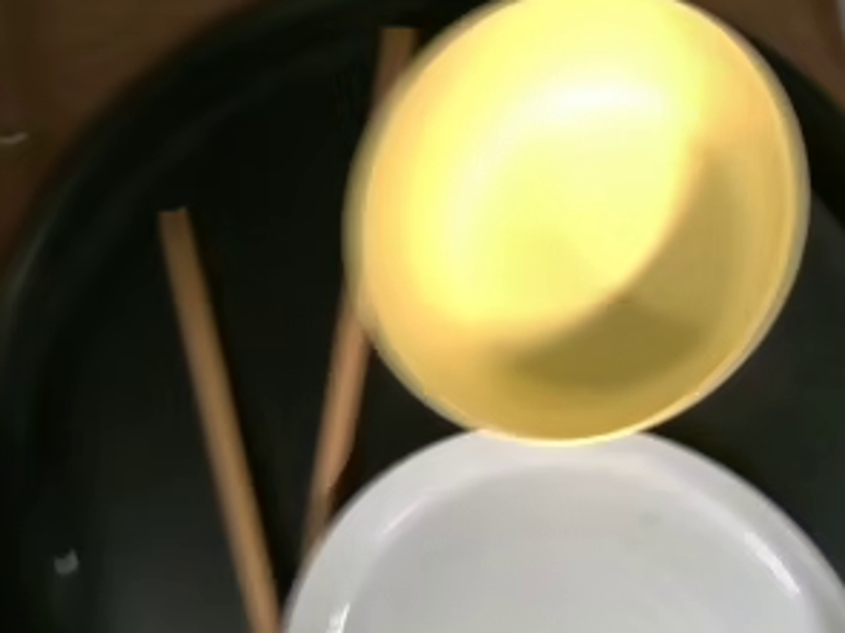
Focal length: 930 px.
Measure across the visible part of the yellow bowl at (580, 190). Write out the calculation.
True size ≈ 12.1 cm
Opposite edges: (348, 211), (806, 211)
Size in pixels = 806 - 348 = 458 px
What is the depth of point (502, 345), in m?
0.29
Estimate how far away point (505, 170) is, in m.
0.28
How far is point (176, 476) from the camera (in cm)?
35.1
